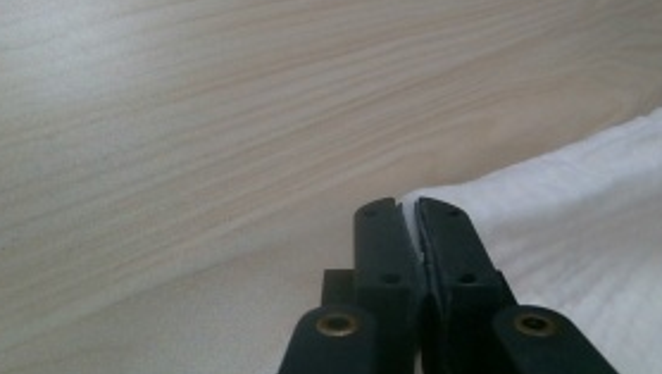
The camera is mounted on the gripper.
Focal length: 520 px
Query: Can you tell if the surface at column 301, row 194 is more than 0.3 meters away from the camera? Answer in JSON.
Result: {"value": false}
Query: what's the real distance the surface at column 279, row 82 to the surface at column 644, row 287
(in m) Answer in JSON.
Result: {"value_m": 0.148}
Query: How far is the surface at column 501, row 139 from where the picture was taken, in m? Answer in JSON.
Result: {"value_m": 0.208}
